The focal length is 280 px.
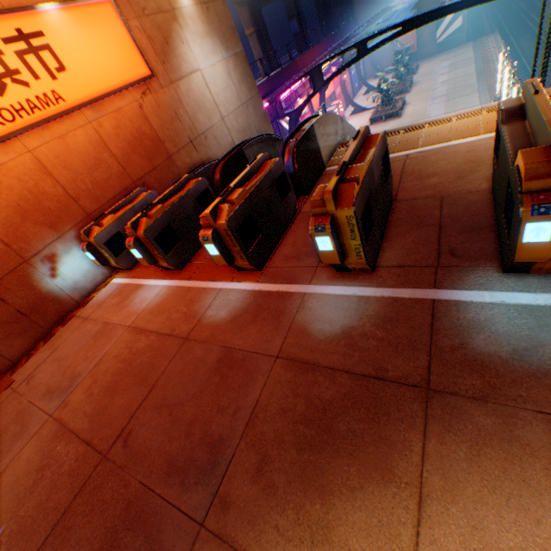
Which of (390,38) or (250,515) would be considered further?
(390,38)

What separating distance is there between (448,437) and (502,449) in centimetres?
30

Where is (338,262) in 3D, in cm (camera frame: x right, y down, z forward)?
(73, -15, 317)

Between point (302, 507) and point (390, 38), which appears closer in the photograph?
point (302, 507)

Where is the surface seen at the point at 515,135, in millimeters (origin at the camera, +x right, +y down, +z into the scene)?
(2387, -1393, 2742)

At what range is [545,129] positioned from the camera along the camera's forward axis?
2.22m

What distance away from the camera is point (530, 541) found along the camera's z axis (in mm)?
1536

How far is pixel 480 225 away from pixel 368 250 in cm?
142

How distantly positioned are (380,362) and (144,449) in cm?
258

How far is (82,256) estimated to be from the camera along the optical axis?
6145 mm

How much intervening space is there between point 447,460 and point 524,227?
1.81 meters

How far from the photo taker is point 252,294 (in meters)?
4.08

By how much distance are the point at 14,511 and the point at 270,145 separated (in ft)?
27.9

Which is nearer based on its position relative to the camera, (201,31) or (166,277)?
(166,277)

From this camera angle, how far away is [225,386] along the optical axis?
307 centimetres

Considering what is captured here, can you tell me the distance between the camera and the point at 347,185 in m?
2.89

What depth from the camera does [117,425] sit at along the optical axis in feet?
10.7

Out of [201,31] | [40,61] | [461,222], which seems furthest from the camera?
[201,31]

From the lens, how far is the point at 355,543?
1.79m

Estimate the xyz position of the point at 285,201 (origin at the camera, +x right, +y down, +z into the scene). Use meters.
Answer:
(0.18, -1.35, 5.00)

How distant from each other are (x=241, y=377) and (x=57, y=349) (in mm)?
4169

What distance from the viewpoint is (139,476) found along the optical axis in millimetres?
2686

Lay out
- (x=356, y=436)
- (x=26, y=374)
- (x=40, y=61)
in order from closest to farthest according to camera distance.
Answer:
(x=356, y=436)
(x=26, y=374)
(x=40, y=61)
